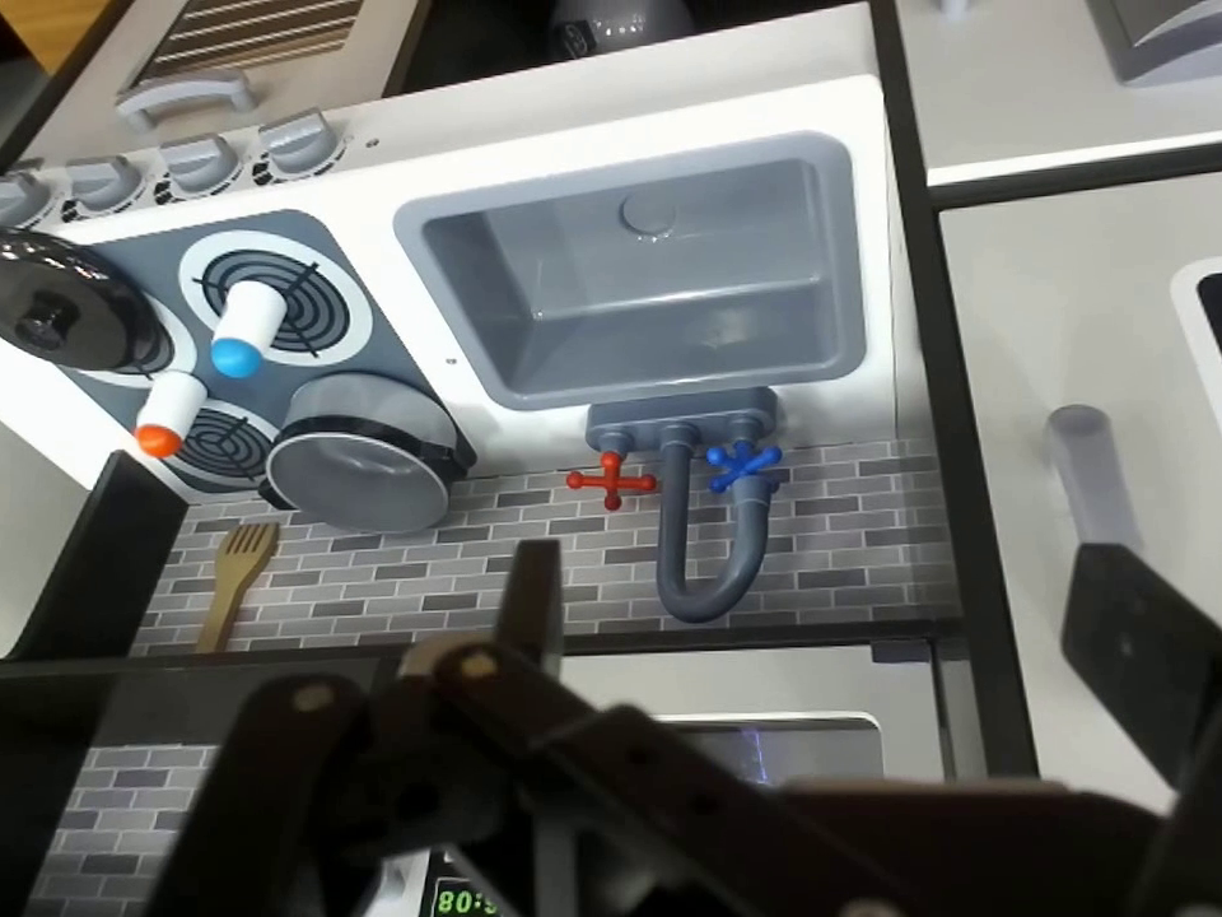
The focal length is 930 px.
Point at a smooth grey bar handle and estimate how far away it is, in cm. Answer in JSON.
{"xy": [213, 84], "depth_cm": 62.3}
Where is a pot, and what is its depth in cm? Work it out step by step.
Location: (365, 462)
Edge pixels: (284, 426), (452, 482)
Apparent size = √((452 - 284)² + (482 - 426)²) = 177 px
Real size ≈ 11.5 cm
Depth = focal length × real size / apparent size = 930 × 11.5 / 177 = 60.4 cm
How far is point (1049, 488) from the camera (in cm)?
30.7
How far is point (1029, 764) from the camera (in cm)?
25.8
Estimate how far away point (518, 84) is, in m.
0.54
